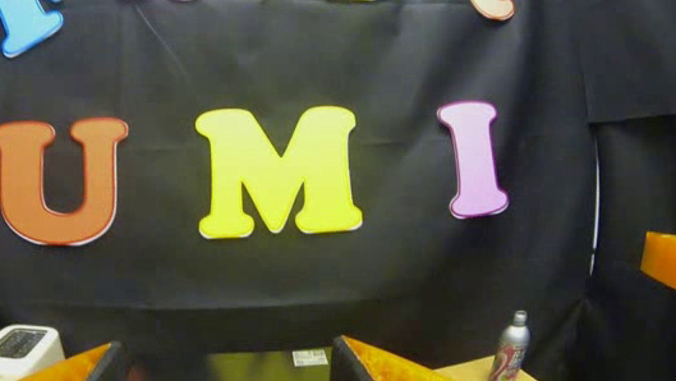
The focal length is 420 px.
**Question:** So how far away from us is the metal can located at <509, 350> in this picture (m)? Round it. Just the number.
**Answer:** 0.61

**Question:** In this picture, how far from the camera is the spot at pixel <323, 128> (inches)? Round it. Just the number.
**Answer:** 32

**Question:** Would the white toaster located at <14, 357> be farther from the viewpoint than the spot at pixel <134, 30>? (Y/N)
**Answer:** N

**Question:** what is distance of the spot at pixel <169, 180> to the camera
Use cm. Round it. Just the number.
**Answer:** 70

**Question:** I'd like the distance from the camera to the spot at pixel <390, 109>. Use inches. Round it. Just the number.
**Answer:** 33

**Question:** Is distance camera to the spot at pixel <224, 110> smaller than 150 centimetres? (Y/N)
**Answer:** Y

